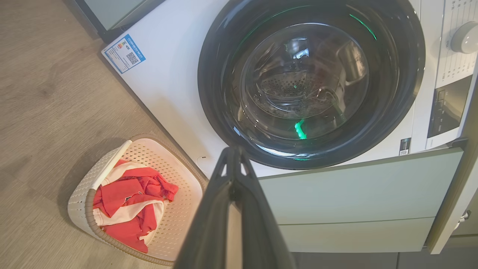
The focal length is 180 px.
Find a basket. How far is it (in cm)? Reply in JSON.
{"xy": [143, 150], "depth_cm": 47.0}
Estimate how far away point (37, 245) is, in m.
0.315
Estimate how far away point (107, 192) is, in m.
0.397
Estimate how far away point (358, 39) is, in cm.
35.1
